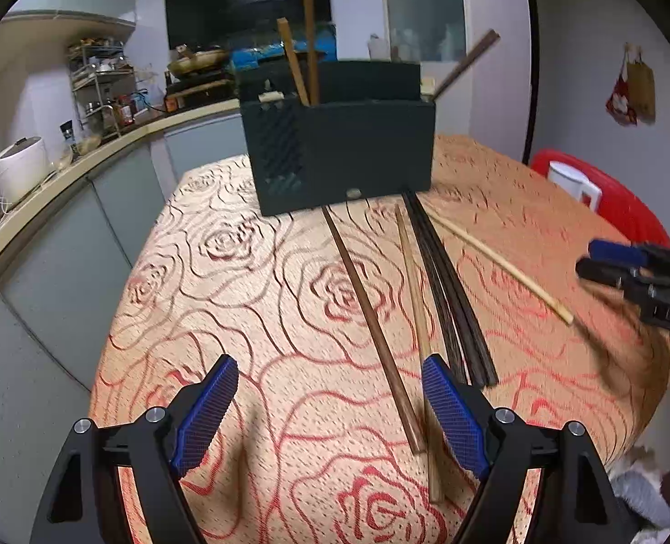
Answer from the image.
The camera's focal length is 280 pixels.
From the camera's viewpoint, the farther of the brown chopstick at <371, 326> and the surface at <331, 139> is the surface at <331, 139>.
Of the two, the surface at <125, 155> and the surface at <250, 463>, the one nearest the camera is the surface at <250, 463>.
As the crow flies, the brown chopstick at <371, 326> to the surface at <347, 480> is four inches.
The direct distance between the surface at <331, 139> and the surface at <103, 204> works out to twenty-nine inches.
